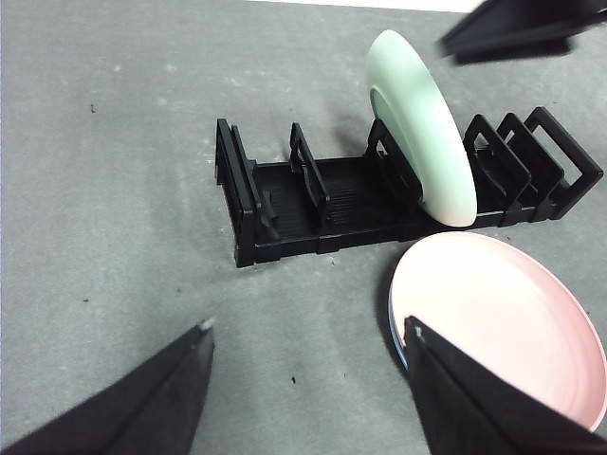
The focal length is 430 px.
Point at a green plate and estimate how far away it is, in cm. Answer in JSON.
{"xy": [421, 128], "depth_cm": 34.1}
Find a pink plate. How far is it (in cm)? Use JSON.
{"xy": [499, 318], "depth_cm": 41.2}
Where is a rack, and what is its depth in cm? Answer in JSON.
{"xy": [322, 200], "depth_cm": 38.6}
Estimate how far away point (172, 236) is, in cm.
40.4
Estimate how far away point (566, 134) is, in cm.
50.2
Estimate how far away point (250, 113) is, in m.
0.54
